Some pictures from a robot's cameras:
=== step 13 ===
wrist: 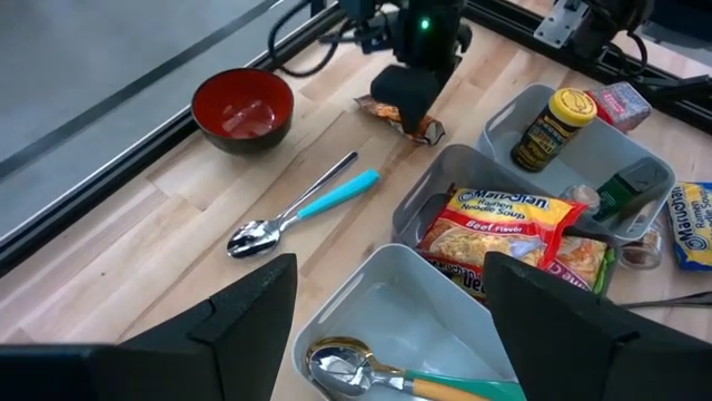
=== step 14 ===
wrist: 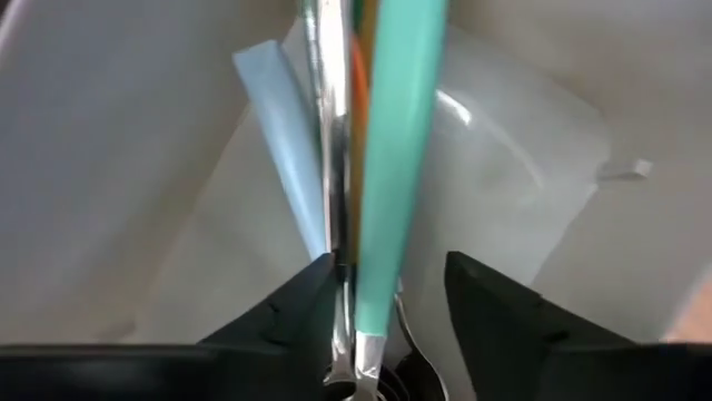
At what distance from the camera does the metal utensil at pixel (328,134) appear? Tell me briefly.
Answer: The metal utensil at pixel (328,134) sits about 9.5 cm away.
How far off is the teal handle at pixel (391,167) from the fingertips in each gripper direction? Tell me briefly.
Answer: 0.3 cm left, 3.6 cm up and 1.9 cm back in the gripper frame.
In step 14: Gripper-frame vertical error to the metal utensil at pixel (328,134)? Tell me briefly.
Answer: About 4.0 cm up.
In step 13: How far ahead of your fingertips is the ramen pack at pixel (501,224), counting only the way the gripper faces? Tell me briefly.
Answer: 22.5 cm forward.
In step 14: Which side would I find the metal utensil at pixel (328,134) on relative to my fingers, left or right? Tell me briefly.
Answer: left
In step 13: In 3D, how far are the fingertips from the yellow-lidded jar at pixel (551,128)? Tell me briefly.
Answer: About 38.7 cm from the yellow-lidded jar at pixel (551,128).
